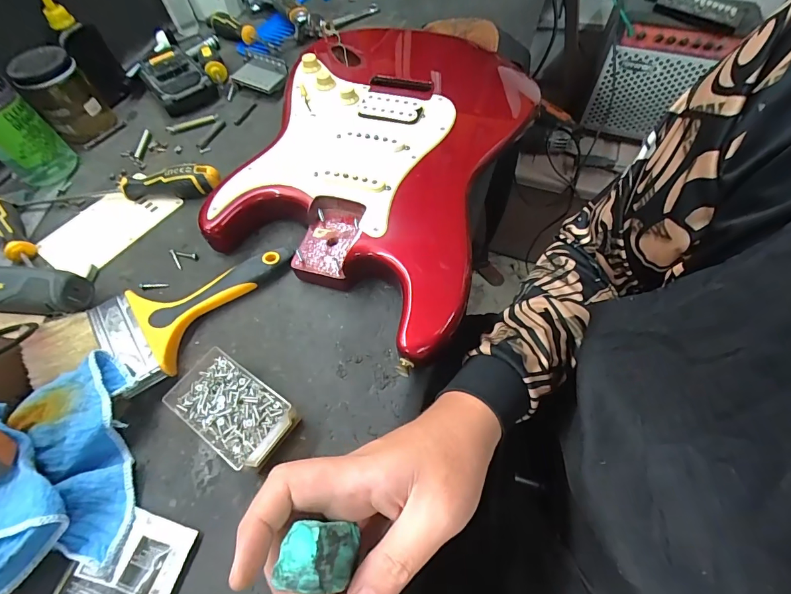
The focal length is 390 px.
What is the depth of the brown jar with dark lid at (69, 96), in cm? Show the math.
Endpoints: (26, 50), (97, 143)
True size ≈ 15.1 cm
Apparent size = √((97 − 26)² + (143 − 50)²) = 117 px
Depth = focal length × true size / apparent size = 390 × 15.1 / 117 = 50.3 cm
